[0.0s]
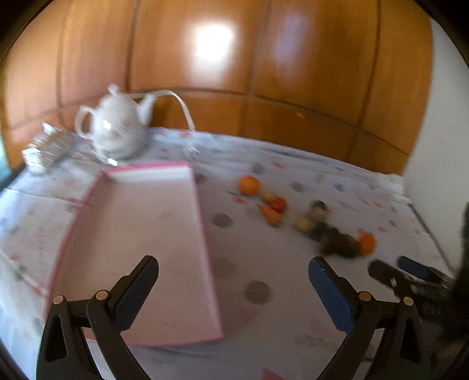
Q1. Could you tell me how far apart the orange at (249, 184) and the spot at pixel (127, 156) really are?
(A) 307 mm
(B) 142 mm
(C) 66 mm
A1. A

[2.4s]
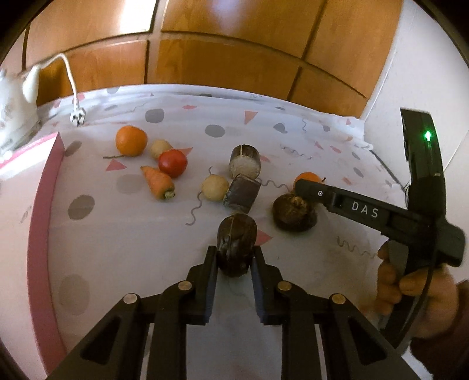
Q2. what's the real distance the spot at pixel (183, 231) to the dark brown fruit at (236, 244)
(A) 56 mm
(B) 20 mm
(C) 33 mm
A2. A

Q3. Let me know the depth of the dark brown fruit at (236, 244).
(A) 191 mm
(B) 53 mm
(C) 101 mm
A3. C

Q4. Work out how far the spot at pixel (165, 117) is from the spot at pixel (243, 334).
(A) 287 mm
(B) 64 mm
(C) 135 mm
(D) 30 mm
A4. A

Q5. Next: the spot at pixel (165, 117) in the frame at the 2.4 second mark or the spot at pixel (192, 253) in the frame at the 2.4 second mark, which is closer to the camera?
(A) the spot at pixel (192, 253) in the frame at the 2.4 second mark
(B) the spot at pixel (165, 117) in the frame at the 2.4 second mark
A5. A

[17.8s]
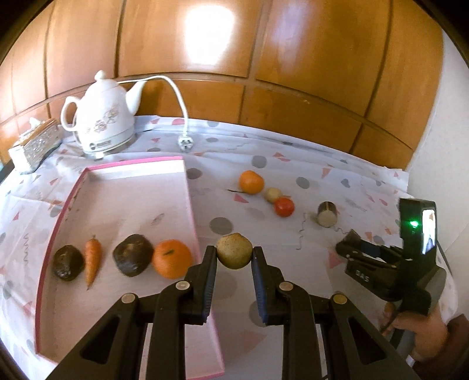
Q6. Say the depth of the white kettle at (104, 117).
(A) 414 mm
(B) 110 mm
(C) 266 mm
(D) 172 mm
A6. C

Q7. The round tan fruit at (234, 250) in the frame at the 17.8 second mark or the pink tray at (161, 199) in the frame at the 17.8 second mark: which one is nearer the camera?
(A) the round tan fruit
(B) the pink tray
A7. A

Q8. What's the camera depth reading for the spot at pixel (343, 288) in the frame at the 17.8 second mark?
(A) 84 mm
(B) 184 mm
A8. B

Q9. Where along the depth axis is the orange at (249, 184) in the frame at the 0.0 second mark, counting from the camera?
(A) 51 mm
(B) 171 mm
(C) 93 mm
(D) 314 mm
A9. D

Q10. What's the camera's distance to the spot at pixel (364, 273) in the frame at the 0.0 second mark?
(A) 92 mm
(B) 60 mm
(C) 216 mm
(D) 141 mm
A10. C

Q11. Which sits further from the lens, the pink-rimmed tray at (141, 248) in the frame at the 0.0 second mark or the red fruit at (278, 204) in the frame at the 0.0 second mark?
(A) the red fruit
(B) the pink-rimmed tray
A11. A

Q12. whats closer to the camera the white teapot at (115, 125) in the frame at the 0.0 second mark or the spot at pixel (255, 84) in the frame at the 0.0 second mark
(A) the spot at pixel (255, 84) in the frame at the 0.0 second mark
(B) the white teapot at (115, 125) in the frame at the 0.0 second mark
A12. B

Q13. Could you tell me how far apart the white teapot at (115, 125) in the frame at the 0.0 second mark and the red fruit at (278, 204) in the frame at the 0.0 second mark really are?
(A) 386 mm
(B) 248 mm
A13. A

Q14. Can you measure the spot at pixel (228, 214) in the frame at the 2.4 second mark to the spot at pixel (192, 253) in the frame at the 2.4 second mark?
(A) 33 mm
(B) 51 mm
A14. B

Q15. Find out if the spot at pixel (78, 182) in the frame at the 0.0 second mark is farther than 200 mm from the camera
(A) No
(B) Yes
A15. B

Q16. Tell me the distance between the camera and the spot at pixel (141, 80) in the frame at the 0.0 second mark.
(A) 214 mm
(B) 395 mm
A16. B

